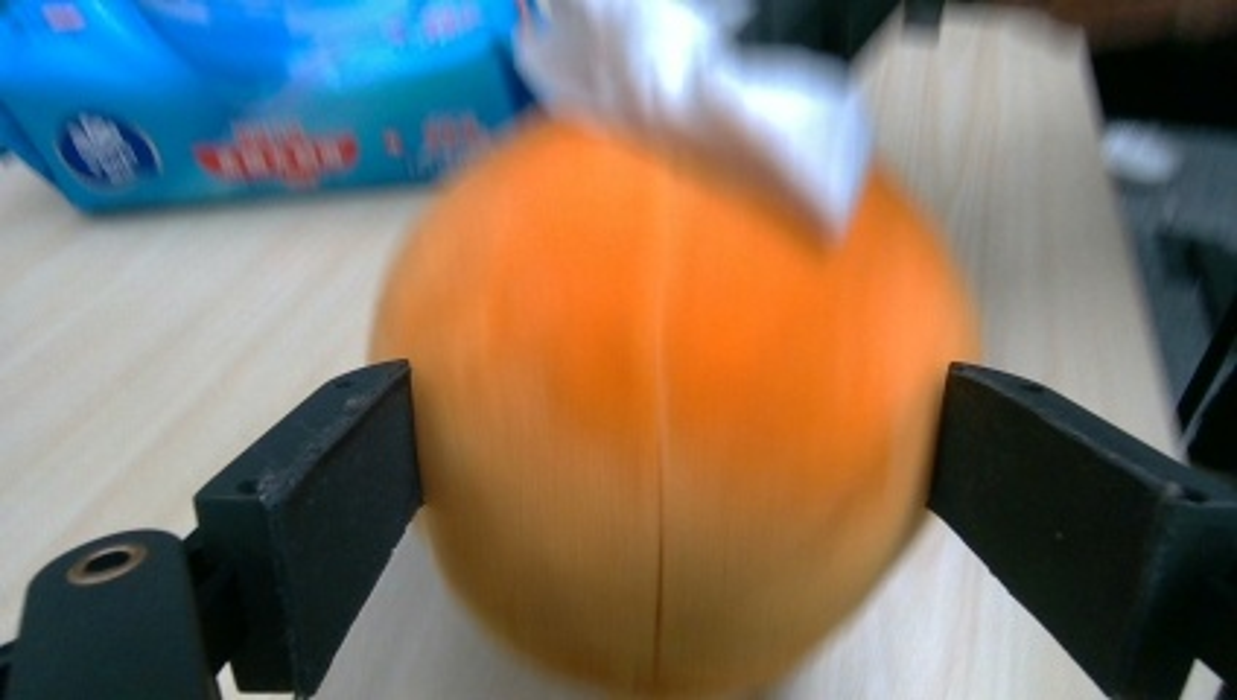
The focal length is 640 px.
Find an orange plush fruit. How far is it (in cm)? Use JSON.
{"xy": [681, 357], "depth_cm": 7.7}
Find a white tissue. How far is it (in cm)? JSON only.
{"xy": [637, 65], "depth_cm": 9.4}
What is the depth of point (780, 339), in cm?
8.8
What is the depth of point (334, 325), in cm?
22.2
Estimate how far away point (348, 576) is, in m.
0.071
